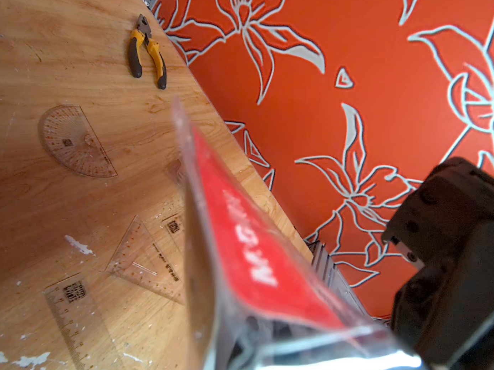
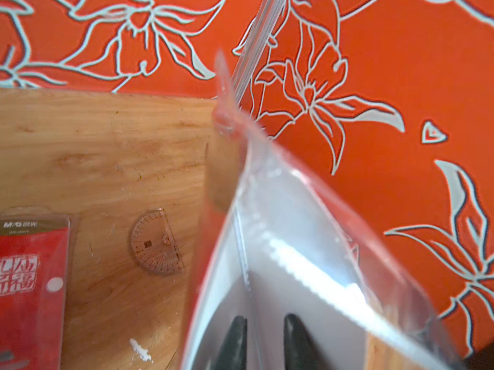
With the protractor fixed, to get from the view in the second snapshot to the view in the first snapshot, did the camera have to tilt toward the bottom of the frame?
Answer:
yes
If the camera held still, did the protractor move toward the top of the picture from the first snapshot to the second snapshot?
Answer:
no
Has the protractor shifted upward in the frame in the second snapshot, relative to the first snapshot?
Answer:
no
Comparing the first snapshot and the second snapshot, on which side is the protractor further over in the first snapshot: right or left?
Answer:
left
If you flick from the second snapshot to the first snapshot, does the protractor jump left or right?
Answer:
left
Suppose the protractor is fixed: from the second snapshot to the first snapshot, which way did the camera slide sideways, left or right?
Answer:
right
